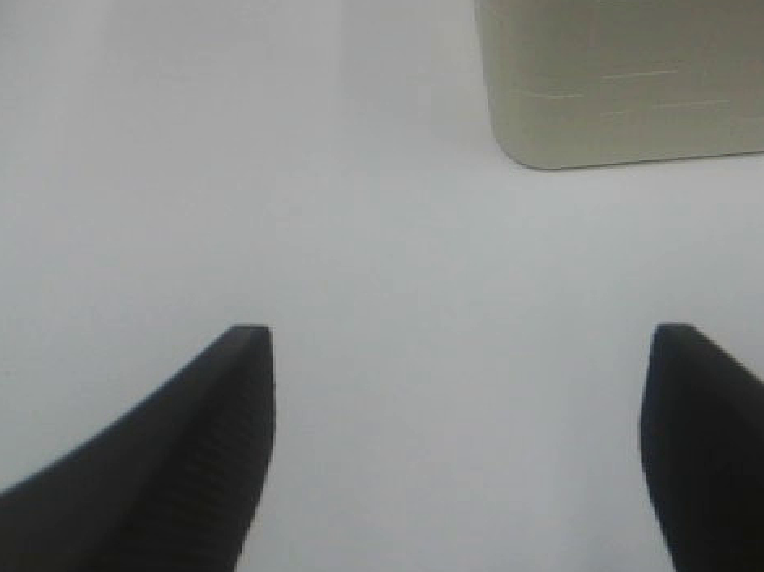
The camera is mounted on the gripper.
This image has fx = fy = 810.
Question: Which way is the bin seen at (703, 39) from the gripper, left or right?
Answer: Right

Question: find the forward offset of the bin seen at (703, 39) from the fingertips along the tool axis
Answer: Approximately 10.0 inches

